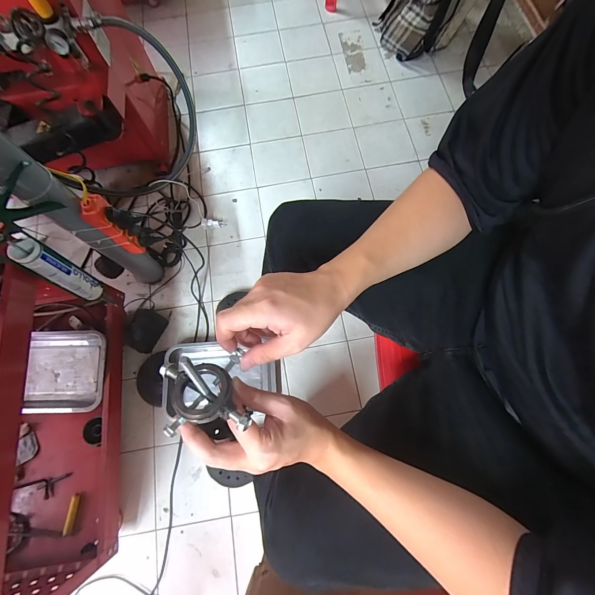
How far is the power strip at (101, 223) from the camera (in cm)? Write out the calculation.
Endpoints: (87, 193), (138, 254)
True size ≈ 19.0 cm
Size in the image = √((138 − 87)² + (254 − 193)²) = 80 px
Focal length ≈ 290 px
Depth = focal length × true size ÷ size in the image = 290 × 19.0 ÷ 80 = 68.9 cm
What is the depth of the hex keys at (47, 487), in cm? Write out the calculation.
Endpoints: (14, 488), (72, 475)
True size ≈ 15.2 cm
Size in the image = √((72 − 14)² + (488 − 475)²) = 59 px
Depth = focal length × true size ÷ size in the image = 290 × 15.2 ÷ 59 = 74.7 cm
